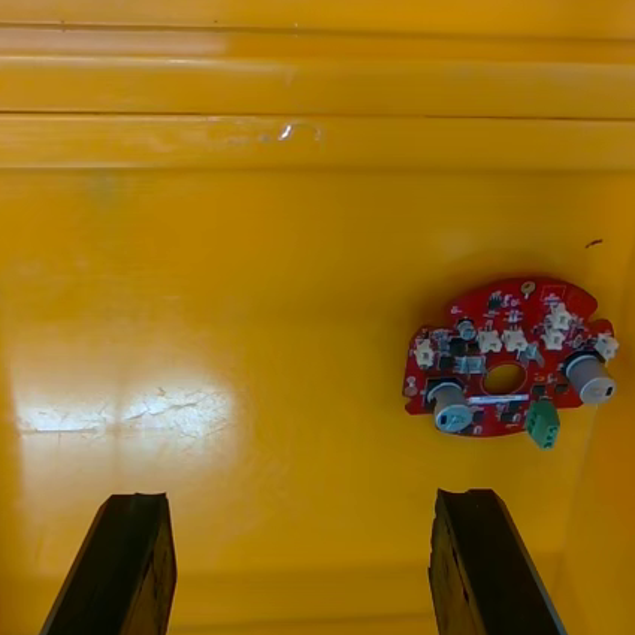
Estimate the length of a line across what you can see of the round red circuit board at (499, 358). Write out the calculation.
True span: about 8.5 cm
Edges: (408, 398), (589, 320)
Span in the image = sqrt((589 - 408)^2 + (398 - 320)^2) = 197 px
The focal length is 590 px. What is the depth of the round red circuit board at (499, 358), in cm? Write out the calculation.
Depth = focal length * true span / span in the image = 590 * 8.5 / 197 = 25.5 cm
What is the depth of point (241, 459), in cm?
27.8
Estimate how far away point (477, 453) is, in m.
0.288
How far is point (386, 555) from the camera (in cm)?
30.9
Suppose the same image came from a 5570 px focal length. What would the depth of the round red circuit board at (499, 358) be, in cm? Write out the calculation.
Depth = focal length * true span / span in the image = 5570 * 8.5 / 197 = 240.3 cm
